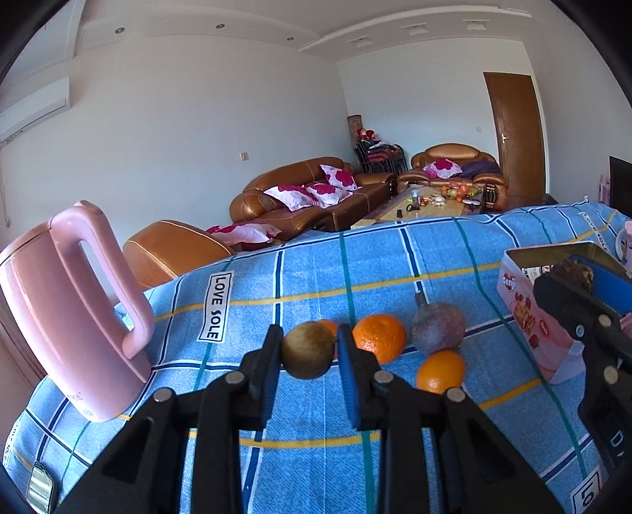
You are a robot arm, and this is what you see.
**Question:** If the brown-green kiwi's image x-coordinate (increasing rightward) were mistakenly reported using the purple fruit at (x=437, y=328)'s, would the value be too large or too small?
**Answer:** Too large

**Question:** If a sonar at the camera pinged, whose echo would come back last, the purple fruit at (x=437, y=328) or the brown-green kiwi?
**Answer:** The purple fruit

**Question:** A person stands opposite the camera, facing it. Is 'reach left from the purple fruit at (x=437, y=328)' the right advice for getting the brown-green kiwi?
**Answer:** No

